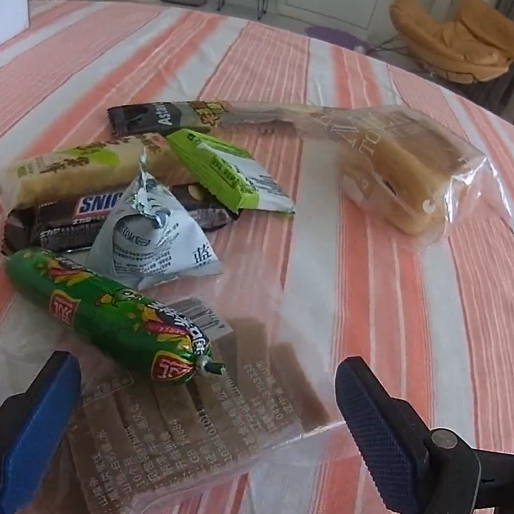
How wide must the gripper open to fit around the green sausage stick located at (156, 343) (centimetres)? -> 2.1
What's the distance from my viewpoint to the green sausage stick located at (156, 343) (centimetres)? -> 10.2
